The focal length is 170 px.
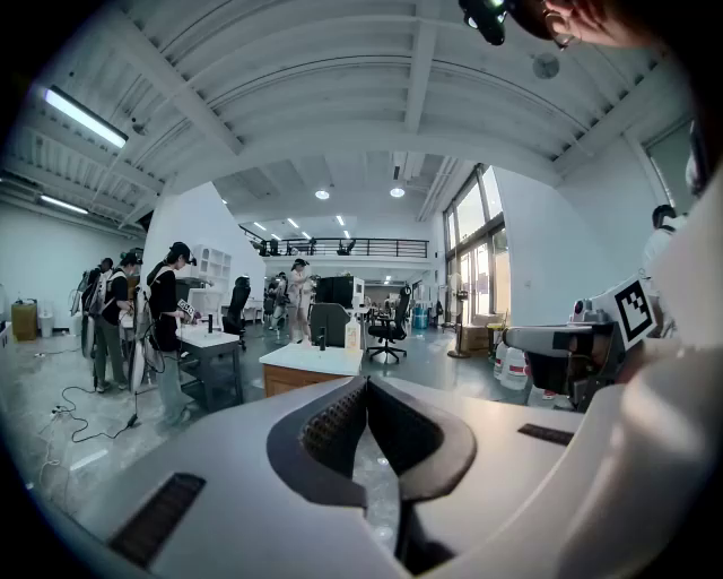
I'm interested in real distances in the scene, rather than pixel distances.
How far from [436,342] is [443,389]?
2.238m

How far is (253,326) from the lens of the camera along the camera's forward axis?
427.9 centimetres

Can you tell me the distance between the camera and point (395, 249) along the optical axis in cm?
629.2

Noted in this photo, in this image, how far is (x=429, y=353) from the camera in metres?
2.804

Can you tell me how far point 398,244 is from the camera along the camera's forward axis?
6.255m

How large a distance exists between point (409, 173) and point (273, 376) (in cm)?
625.1

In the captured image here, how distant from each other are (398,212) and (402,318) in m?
5.359

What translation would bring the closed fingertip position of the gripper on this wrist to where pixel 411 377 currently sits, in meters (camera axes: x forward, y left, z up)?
(1.779, -0.569, -0.975)

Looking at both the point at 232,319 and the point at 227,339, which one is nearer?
the point at 227,339

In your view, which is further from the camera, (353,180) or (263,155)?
(353,180)

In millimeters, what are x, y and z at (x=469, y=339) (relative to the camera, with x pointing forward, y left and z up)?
(2737, -1904, -870)

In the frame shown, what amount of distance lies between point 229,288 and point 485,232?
6364mm

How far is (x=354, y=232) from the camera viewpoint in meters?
6.717

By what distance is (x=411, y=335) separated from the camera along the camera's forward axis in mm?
4374

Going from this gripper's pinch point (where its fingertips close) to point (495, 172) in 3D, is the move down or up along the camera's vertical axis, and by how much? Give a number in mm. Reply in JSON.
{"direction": "up", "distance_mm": 2310}

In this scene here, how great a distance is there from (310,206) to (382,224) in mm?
3139

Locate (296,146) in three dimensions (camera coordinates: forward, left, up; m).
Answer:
(1.373, 0.688, 1.491)

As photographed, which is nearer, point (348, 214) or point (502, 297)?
point (502, 297)

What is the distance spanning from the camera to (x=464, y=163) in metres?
3.454

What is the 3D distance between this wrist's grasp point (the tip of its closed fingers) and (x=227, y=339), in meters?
1.691

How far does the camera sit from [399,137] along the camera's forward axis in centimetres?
125.9

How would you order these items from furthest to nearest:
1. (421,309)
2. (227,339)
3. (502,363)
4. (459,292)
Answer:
1. (421,309)
2. (459,292)
3. (502,363)
4. (227,339)

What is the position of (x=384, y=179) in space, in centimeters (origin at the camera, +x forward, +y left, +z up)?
(563.0, -77.4, 416.2)

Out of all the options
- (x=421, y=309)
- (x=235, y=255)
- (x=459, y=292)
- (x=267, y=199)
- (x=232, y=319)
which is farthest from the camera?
(x=267, y=199)

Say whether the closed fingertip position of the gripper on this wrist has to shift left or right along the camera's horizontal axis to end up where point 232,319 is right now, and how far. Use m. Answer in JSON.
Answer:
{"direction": "left", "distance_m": 1.994}

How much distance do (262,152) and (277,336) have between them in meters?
3.401

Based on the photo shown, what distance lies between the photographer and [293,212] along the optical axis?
661.5 centimetres
